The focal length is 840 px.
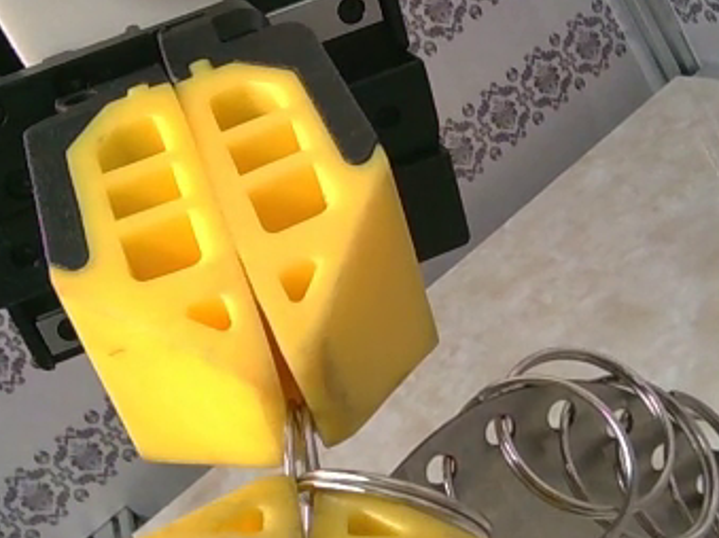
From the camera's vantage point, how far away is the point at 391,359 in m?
0.12

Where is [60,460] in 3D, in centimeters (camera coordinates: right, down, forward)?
(-28.5, 18.3, 79.1)

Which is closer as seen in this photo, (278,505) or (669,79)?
(278,505)

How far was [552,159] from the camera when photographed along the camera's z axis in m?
0.90

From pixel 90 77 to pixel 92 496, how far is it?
73.7 centimetres

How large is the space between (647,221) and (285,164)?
0.64 meters

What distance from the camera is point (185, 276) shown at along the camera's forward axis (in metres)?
0.11

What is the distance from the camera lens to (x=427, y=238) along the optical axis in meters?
0.18

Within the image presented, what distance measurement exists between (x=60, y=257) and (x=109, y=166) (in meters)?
0.02

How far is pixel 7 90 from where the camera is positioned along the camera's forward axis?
150mm

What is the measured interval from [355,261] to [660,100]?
2.661ft

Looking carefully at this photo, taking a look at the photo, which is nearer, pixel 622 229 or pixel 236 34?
pixel 236 34

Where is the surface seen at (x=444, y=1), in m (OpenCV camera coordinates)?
(0.083, -0.262, 0.806)

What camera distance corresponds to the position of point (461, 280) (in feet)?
2.63

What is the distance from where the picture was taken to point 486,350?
0.70 m

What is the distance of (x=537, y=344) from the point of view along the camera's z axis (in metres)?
0.67

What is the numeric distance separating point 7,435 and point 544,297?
0.50m

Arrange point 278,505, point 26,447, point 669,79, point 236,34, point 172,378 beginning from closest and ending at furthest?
point 278,505 < point 172,378 < point 236,34 < point 26,447 < point 669,79

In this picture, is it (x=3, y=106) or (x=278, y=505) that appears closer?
(x=278, y=505)

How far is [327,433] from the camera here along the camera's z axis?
10.3 cm

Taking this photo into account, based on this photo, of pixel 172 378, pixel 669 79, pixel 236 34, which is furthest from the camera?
pixel 669 79

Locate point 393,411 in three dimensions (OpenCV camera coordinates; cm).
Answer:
(2.7, 11.8, 70.6)
